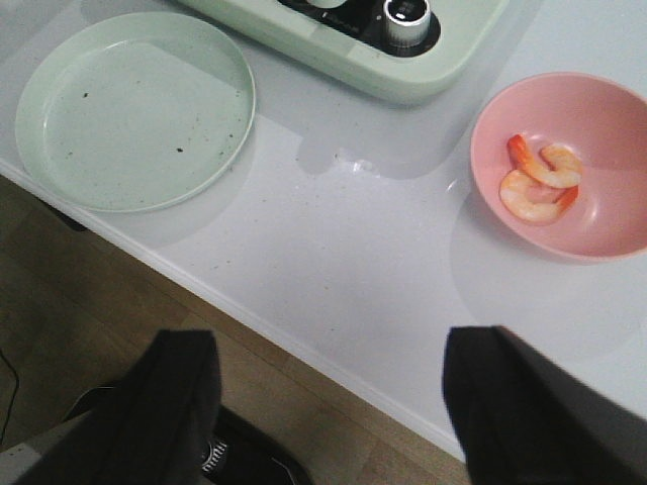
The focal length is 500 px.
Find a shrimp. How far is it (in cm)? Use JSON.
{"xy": [562, 174], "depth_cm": 35.2}
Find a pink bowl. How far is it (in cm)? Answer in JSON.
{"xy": [584, 111], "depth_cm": 35.0}
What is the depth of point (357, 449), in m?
1.04
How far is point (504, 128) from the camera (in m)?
0.35
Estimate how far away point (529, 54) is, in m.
0.42
